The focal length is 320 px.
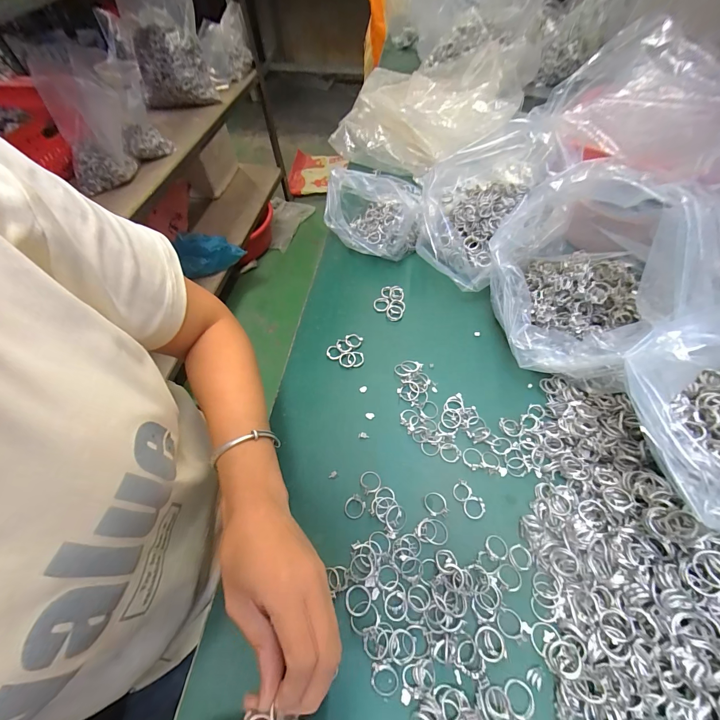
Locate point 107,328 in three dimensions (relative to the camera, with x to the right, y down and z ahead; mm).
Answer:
(-157, -20, 201)

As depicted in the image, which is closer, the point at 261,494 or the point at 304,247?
the point at 261,494

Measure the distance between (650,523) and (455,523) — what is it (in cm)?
15.0

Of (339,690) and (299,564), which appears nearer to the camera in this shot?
(299,564)

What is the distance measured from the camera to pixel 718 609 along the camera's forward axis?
0.759 feet

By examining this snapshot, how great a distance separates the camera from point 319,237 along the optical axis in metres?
1.52

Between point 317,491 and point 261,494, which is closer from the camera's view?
point 261,494

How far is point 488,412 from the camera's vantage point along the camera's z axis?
37.9 centimetres

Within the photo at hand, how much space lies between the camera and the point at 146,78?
997 mm

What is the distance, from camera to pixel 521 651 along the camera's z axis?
258 millimetres

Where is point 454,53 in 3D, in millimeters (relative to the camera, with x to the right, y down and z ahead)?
(220, -715, 752)

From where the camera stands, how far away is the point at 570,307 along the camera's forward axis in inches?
14.94

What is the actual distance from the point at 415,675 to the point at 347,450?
18.5 cm

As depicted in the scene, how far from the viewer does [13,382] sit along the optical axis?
15.3 cm

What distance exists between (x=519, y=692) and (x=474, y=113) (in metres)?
0.88

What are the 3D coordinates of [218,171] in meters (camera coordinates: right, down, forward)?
(-0.568, -0.759, 1.298)

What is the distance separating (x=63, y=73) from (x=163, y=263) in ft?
2.52

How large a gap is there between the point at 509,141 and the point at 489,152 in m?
0.03

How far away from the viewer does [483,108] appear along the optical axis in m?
0.66

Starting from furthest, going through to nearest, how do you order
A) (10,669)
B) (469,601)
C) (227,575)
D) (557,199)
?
(557,199)
(469,601)
(227,575)
(10,669)

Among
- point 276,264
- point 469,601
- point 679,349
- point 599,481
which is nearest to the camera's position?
point 679,349

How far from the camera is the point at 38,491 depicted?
0.508 ft

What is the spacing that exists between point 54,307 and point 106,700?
1.129ft
